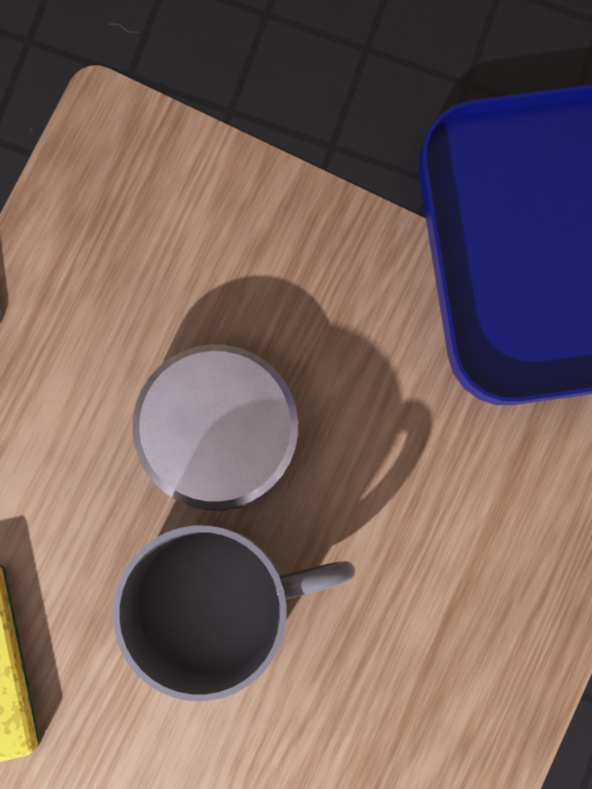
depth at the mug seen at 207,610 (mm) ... 647
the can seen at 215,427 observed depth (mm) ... 627
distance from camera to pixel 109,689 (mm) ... 645
